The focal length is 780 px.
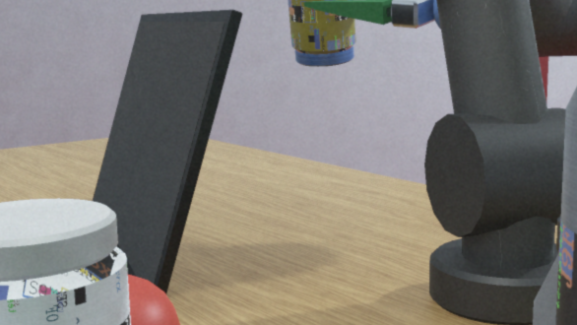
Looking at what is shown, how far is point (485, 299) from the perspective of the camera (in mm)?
538

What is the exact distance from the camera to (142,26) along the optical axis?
84.1 cm

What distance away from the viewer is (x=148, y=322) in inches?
16.66

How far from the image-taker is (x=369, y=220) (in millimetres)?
838

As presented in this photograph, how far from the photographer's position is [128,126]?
0.78m

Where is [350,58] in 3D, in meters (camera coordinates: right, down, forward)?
(0.074, -0.125, 0.933)

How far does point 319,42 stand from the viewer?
908mm

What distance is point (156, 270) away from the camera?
55.7 centimetres

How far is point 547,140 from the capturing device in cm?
53.8

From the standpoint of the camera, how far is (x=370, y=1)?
816 millimetres
